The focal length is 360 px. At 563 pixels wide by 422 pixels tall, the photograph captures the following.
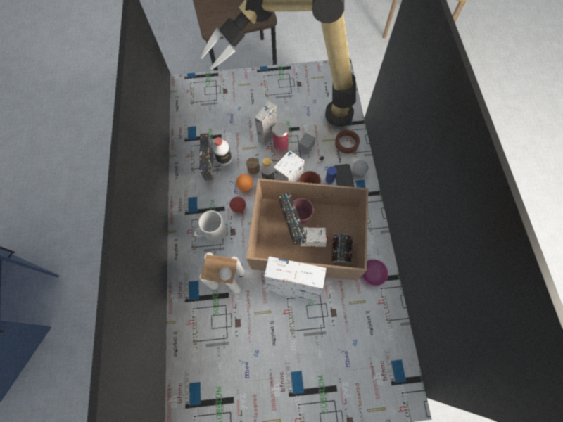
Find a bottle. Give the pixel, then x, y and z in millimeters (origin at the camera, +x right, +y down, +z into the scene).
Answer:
[267,169], at (-53, -159, 1387)

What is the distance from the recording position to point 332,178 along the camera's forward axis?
1438mm

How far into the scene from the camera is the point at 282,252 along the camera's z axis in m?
1.376

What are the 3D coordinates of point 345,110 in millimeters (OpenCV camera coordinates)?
(271, -426, 1523)

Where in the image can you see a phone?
(344,175)

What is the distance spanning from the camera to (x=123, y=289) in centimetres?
97.0

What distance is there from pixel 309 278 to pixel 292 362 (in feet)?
1.260

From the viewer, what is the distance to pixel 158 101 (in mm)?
1473

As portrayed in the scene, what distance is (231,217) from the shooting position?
1.436 meters

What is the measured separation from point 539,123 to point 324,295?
1.980 meters

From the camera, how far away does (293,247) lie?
54.46 inches

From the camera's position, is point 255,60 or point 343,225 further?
point 255,60

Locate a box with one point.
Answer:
(292, 219)

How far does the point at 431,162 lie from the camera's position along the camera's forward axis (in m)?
1.360

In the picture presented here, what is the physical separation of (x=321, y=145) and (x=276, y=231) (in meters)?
0.440

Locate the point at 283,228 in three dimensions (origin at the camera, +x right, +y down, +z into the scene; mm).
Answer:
(7, 71, 1411)

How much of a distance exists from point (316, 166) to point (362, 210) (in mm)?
300

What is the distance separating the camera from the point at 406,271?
174.8 centimetres

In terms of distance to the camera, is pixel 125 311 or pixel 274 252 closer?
pixel 125 311

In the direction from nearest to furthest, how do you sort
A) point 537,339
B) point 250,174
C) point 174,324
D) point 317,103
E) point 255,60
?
point 537,339, point 174,324, point 250,174, point 317,103, point 255,60
